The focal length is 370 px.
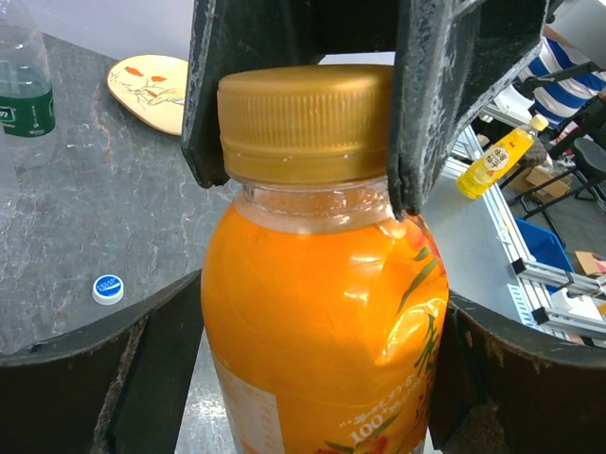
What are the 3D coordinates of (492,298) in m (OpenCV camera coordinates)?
(0.345, 0.132, 0.690)

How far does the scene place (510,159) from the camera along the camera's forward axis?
78.4cm

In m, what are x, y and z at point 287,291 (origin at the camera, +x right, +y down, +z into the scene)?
(-0.004, 0.012, 0.070)

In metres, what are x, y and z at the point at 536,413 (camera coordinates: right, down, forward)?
(0.037, 0.030, 0.060)

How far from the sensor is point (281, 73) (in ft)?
0.23

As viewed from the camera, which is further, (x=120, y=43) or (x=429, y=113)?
(x=120, y=43)

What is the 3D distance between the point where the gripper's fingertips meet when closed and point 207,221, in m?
0.40

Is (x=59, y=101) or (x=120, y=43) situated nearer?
(x=59, y=101)

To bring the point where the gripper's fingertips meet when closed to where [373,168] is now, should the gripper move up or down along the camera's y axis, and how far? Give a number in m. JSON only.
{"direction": "up", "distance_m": 0.029}

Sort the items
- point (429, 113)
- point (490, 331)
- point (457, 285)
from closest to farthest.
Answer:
point (429, 113) → point (490, 331) → point (457, 285)

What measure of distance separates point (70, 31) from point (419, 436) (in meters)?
0.82

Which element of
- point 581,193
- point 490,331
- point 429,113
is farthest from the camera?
point 581,193

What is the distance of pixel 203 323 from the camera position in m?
0.13

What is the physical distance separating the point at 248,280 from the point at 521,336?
6.0 cm

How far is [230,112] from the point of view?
0.07 metres

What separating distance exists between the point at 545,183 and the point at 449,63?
3.11 metres

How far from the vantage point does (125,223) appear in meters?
0.47

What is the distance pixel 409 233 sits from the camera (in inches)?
3.00

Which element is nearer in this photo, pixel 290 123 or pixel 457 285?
pixel 290 123

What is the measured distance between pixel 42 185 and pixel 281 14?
0.47 m

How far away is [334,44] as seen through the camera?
0.13 metres

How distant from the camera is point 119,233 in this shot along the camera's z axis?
0.46 meters

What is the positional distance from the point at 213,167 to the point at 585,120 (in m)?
3.83

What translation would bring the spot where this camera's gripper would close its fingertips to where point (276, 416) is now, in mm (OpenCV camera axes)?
(-5, 23, -68)

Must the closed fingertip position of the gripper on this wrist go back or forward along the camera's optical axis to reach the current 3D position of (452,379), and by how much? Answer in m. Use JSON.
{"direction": "back", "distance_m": 0.057}

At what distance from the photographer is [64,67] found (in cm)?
58.1

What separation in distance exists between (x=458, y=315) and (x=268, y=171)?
0.202 feet
